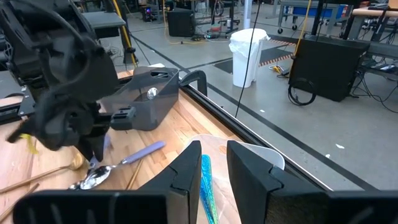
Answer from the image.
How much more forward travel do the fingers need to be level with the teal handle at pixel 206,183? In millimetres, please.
About 144 millimetres, forward only.

